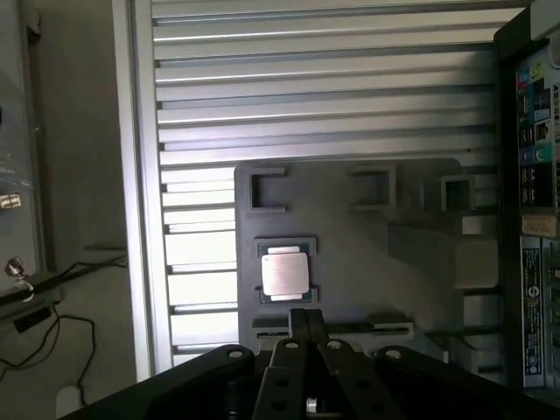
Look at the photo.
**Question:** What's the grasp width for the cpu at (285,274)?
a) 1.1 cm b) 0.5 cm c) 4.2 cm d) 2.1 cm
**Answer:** c)

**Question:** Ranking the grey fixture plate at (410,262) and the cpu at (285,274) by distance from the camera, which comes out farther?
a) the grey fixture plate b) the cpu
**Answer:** b)

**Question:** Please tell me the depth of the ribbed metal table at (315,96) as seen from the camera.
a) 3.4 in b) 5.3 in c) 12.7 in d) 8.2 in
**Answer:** c)

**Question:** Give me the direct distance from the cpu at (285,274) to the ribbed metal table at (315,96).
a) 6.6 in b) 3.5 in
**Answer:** a)

